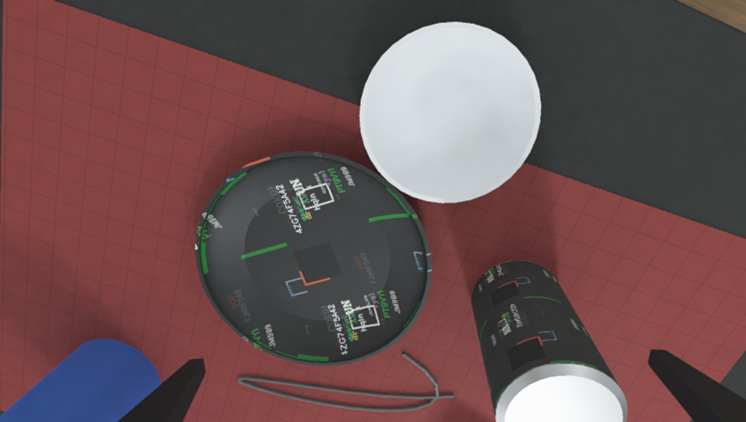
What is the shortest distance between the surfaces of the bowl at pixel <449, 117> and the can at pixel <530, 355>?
approximately 64 mm
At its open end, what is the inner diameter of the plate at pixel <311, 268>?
approximately 168 mm
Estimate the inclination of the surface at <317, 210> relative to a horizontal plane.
approximately 0 deg
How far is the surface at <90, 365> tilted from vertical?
approximately 1 deg
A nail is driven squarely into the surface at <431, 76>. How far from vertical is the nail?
approximately 0 deg
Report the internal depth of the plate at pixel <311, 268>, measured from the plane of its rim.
approximately 17 mm
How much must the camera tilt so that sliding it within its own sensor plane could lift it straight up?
approximately 69 deg
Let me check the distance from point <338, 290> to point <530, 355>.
approximately 161 mm
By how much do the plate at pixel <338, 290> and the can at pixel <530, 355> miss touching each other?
approximately 34 mm
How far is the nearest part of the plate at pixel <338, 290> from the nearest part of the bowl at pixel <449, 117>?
approximately 6 mm
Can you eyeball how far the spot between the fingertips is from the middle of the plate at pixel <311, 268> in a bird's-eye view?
approximately 118 mm
